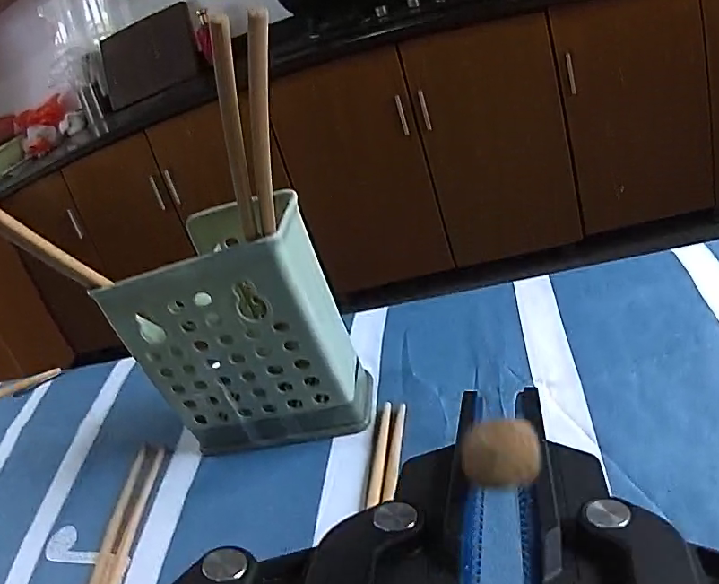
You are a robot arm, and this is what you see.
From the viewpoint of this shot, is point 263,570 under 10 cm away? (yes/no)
yes
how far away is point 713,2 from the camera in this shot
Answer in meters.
Point 713,2 appears at a camera distance of 1.082 m.
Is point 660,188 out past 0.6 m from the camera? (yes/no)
yes
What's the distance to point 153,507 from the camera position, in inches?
The z-distance from the camera to point 153,507 is 14.0 in.
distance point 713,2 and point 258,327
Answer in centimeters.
As the crow flies, point 713,2 to point 258,327 is 144.8 cm.
